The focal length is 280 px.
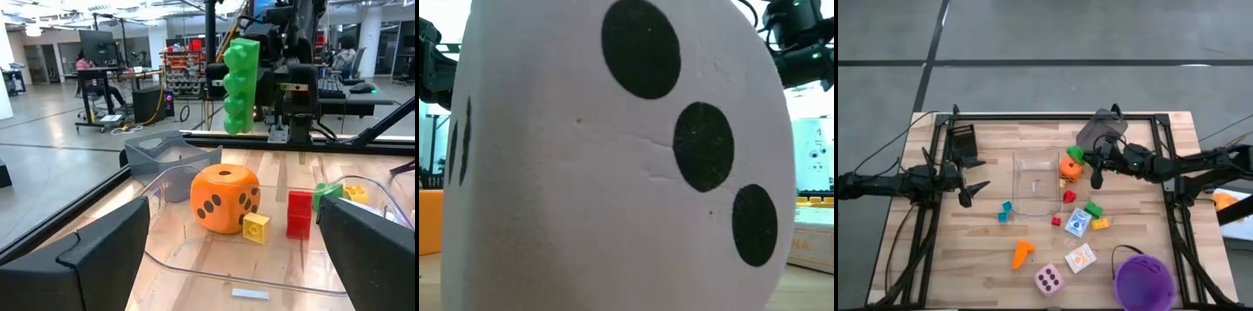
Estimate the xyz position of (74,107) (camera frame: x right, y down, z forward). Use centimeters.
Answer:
(-271.2, -97.2, 569.4)

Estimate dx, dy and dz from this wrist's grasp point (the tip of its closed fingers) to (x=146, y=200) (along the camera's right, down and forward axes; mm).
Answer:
(-34, -3, -5)

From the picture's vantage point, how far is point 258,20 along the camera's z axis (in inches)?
17.27

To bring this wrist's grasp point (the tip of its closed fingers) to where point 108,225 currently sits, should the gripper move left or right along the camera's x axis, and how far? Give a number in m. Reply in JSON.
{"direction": "left", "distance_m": 0.039}

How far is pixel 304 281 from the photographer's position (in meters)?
0.312

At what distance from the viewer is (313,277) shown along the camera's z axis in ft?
1.034

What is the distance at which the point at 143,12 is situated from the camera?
4.844 meters

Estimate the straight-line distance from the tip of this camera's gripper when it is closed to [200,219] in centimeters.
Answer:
31.6

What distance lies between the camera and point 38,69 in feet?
18.510

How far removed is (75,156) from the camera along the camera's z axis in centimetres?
332.9

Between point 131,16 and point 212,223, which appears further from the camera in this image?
point 131,16

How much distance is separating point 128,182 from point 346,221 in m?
0.547

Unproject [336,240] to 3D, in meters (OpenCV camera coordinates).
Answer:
(0.043, 0.028, 0.092)

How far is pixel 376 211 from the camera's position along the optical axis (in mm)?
417

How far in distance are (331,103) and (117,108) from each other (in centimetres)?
451.2

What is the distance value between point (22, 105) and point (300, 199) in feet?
22.132

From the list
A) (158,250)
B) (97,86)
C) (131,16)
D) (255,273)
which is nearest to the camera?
(255,273)

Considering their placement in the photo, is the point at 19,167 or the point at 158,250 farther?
the point at 19,167

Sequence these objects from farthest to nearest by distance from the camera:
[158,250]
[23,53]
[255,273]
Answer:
[23,53], [158,250], [255,273]

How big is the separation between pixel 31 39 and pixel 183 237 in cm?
654.9

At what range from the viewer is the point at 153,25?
490.7cm

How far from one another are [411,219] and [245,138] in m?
0.457

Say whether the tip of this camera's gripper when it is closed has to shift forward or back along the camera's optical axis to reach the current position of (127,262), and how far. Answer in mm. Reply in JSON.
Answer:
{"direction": "back", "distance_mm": 24}

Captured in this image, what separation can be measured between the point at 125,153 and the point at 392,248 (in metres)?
0.587

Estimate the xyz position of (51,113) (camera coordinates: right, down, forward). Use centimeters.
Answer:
(-300.8, -82.3, 539.9)

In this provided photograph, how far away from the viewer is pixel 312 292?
29.5 cm

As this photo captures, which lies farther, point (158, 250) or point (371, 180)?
point (371, 180)
